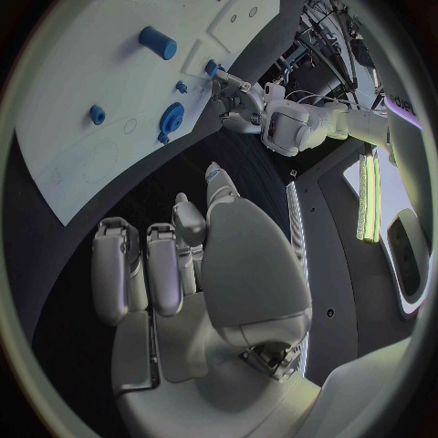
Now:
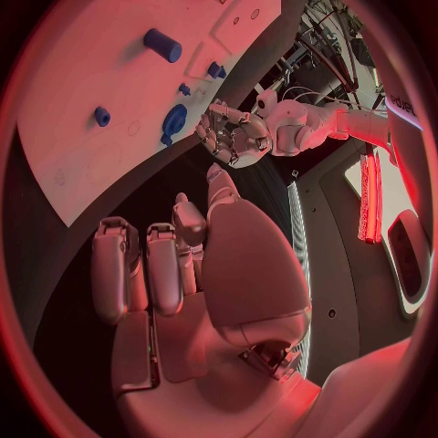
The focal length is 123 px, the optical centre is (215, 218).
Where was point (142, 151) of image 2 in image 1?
[139, 149]
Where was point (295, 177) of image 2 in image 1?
[293, 177]
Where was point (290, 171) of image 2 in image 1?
[289, 170]
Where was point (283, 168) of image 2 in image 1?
[282, 167]
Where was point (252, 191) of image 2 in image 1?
[250, 190]
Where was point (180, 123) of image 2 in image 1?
[177, 121]
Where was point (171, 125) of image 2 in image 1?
[168, 123]
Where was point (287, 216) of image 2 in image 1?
[286, 215]
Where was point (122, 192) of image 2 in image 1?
[119, 190]
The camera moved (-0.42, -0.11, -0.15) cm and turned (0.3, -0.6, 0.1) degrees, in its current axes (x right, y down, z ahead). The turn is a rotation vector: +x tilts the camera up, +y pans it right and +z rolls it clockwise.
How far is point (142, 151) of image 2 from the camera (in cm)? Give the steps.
In image 1: (139, 149)
Lens distortion: too large to triangulate
Estimated depth ~ 21.5 cm
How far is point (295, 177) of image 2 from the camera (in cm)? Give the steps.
In image 1: (293, 177)
Lens distortion: too large to triangulate
Estimated depth ~ 291.0 cm
